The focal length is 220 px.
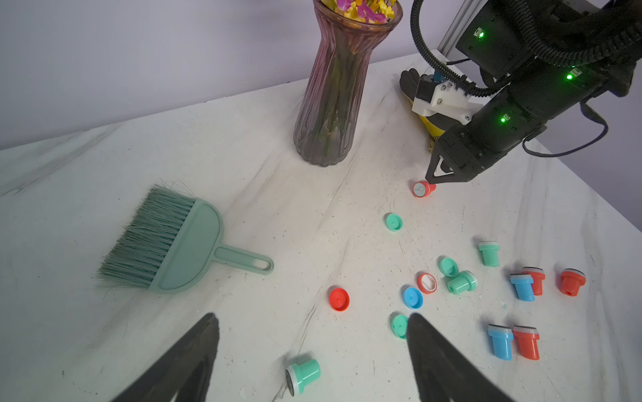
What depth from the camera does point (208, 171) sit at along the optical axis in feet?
1.17

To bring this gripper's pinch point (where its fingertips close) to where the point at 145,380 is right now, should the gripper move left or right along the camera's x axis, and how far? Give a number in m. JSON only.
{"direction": "left", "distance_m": 0.047}

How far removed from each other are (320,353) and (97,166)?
396 mm

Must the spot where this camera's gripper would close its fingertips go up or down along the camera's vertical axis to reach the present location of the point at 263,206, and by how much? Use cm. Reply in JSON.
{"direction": "up", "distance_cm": 3.8}

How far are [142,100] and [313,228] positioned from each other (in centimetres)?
35.6

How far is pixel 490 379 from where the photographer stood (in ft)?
0.94

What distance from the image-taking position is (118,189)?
1.047 ft

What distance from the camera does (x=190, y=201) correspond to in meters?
0.32

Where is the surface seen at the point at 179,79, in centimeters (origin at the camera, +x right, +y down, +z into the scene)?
(-23.7, -19.3, 39.0)

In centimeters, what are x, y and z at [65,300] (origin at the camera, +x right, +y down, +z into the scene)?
(-28.1, 10.8, 25.1)

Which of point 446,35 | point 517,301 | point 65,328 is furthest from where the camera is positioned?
point 446,35

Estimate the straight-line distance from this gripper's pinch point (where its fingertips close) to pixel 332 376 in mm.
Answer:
218

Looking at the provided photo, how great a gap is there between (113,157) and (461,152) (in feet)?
1.62

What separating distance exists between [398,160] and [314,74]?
22.9 cm

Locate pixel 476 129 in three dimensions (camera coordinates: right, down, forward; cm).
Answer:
(20.1, -8.0, 28.1)

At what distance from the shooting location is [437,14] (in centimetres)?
58.6

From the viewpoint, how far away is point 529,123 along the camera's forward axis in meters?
0.24

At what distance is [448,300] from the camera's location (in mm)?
323

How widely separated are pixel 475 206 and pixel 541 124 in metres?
0.20

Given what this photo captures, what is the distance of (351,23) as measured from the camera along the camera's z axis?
0.691ft

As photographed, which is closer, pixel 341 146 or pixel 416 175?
pixel 341 146

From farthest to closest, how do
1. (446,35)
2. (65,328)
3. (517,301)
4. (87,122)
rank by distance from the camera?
(446,35)
(87,122)
(517,301)
(65,328)

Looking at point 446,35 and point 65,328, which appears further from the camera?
point 446,35

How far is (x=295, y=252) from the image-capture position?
1.049 ft

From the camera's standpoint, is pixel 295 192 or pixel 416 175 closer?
pixel 295 192

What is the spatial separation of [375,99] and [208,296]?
479 mm

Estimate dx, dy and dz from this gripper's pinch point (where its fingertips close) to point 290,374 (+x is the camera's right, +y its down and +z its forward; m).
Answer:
(-0.026, 0.122, 0.140)
